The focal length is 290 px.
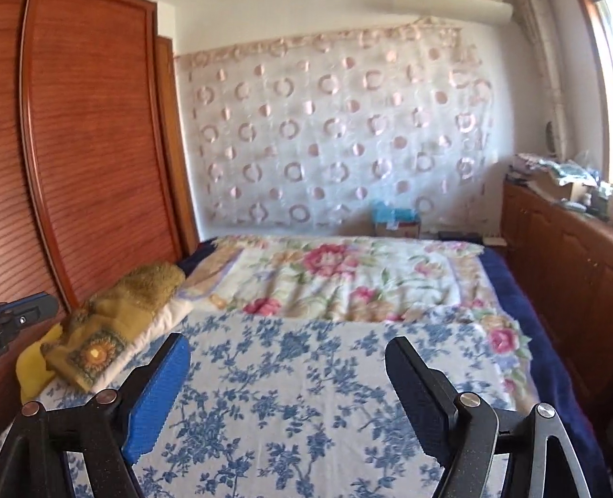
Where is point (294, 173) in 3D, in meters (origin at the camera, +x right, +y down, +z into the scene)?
(-0.082, -0.554, 2.115)

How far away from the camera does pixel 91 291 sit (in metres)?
0.854

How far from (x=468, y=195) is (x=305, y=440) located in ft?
6.794

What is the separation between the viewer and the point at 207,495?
0.208 metres

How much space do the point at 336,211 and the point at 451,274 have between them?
119.4cm

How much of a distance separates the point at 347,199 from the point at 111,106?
1.646 meters

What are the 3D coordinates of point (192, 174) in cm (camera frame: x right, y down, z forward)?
(-94.0, -63.3, 226.9)

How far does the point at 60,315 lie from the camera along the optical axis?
2.375 ft

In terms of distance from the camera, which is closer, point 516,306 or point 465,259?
point 516,306

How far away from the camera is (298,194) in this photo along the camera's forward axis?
2173mm

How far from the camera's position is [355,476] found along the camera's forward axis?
225 millimetres

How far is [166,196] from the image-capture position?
51.37 inches

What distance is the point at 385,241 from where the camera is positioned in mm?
1448

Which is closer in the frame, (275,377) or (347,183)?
(275,377)

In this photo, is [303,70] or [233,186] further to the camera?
[233,186]

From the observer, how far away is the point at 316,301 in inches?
39.29

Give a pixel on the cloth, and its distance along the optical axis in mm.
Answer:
(114, 324), 402 mm

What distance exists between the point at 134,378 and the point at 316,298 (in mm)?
952
